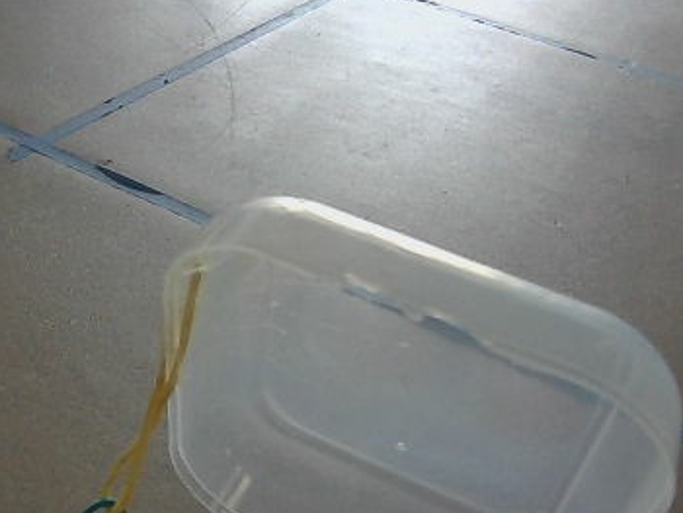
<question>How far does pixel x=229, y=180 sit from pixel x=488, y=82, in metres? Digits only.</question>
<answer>0.250</answer>
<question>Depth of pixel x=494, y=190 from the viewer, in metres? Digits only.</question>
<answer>0.505</answer>
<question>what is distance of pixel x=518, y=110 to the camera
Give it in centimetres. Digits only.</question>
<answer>60.5</answer>
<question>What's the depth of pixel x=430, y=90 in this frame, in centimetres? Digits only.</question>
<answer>60.6</answer>
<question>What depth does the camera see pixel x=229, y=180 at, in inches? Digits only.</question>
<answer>18.1</answer>
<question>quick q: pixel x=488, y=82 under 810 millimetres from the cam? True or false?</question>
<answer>True.</answer>
